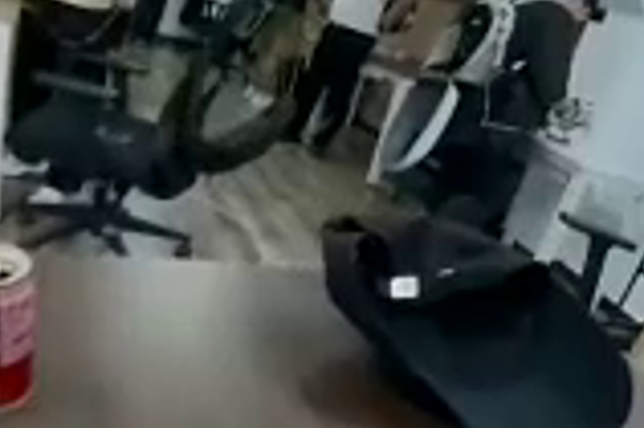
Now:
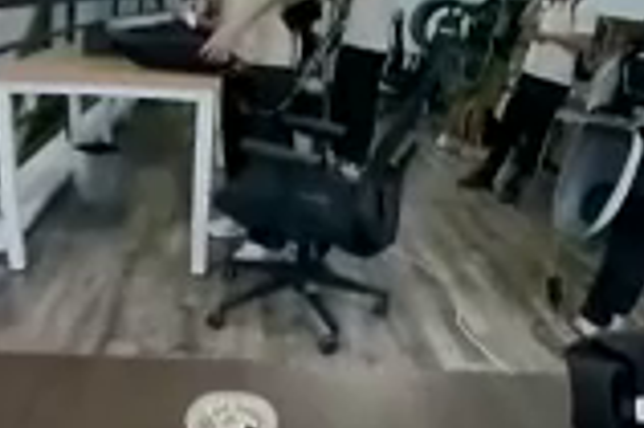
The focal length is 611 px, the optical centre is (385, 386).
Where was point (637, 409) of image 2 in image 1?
[393, 287]
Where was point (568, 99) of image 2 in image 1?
[375, 53]
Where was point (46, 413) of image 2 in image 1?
out of view
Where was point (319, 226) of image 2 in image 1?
[118, 166]
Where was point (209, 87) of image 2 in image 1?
[5, 19]
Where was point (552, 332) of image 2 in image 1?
hidden
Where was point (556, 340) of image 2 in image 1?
hidden
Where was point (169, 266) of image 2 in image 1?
out of view
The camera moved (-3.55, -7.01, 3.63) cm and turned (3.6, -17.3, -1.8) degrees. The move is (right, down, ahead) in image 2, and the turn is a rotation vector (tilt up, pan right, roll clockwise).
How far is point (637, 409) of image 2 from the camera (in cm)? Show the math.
In image 1: (393, 287)
Lens distortion: too large to triangulate
Estimated depth ≈ 47.1 cm
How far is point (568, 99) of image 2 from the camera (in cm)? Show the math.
In image 1: (375, 53)
Lens distortion: too large to triangulate
Estimated depth ≈ 359.6 cm
